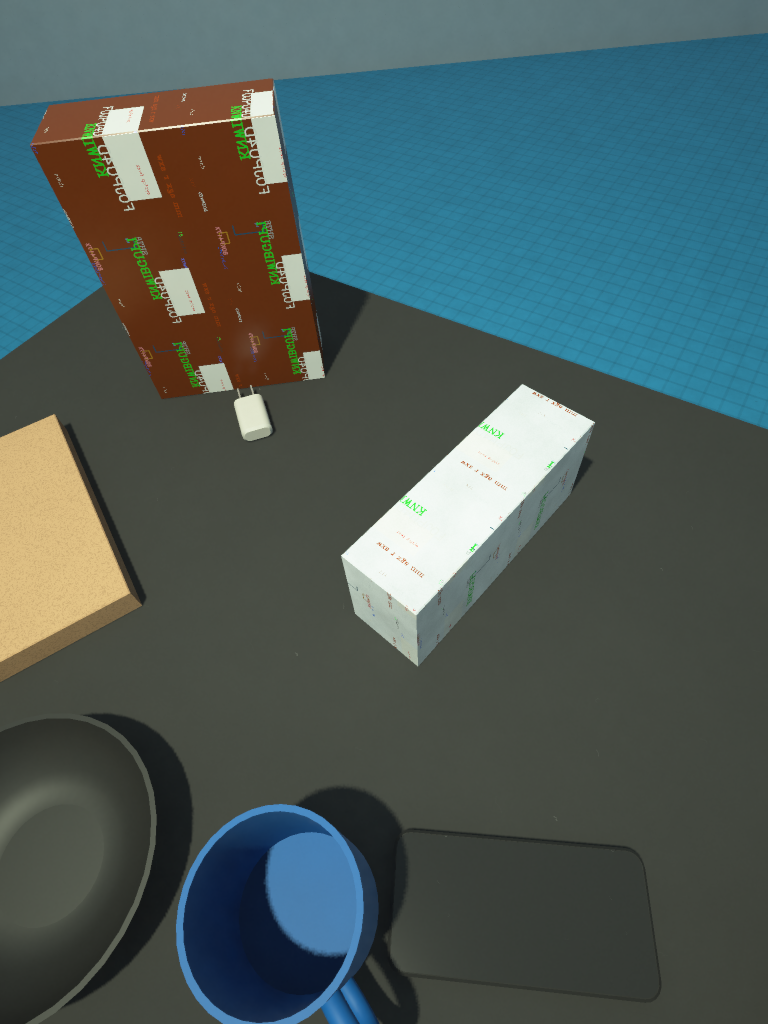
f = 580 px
**Tell me which of point column 67, row 247 and the charger seen at column 252, row 417 is more distant from the lens.**
Point column 67, row 247

**Could you estimate how far the box seen at column 465, row 521 is from the camera? [m]**
0.37 m

**Camera-to-phone seen at column 522, row 915 range? [m]**
0.32 m

**Distance from the phone seen at column 522, row 915 to the box seen at column 465, row 521? [m]**
0.22 m

**Give the depth of point column 346, row 700 relative to the camera. [m]**
0.39 m

**quick check: point column 19, row 483 or point column 593, row 952 closer to cam?**
Point column 593, row 952

**I'm trying to figure out if point column 366, row 648 or point column 299, row 178 is closer to the camera. Which?**
Point column 366, row 648

**what depth is point column 19, row 616 at
[m]**
0.42 m

